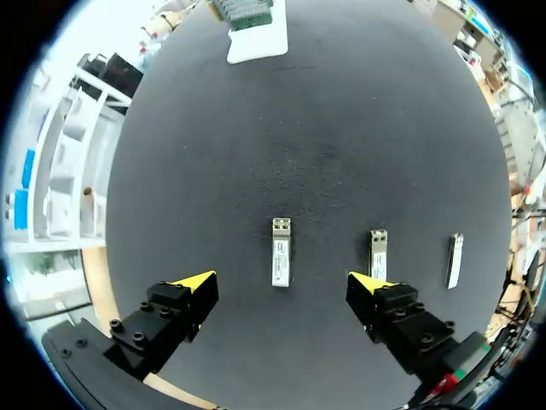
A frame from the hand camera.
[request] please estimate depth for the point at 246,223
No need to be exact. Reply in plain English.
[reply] That's 15 cm.
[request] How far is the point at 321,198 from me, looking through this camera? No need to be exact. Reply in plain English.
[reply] The depth is 14 cm.
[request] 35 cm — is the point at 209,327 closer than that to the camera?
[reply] Yes
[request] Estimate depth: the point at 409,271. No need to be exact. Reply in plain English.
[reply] The point at 409,271 sits about 13 cm away.
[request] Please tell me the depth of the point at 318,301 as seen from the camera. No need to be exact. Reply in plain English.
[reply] Roughly 14 cm from the viewpoint.
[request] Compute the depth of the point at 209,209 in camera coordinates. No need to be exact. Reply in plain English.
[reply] I'd say 16 cm.
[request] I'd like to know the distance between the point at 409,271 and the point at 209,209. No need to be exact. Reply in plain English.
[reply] That's roughly 20 cm.
